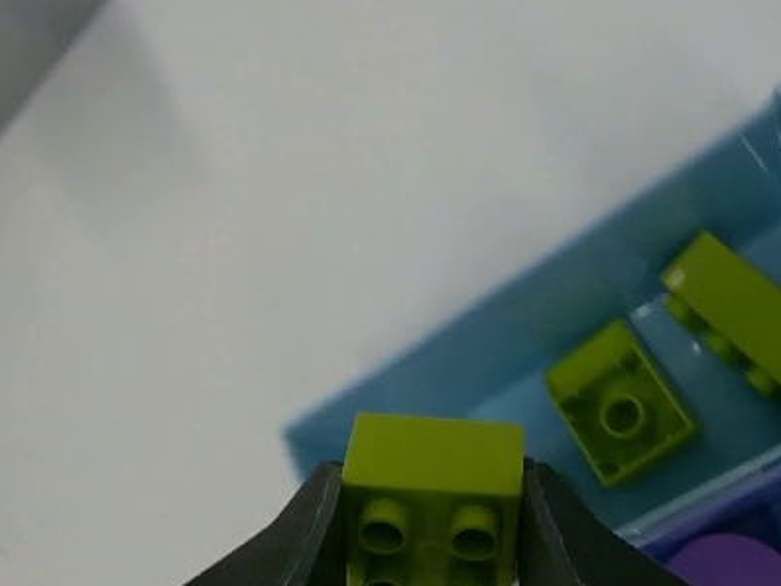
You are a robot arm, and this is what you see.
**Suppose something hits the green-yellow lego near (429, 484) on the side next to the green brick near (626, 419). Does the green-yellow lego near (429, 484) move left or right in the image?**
Left.

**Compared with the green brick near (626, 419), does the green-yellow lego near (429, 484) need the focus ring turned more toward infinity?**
No.

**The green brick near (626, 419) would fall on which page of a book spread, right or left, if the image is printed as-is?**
Right.

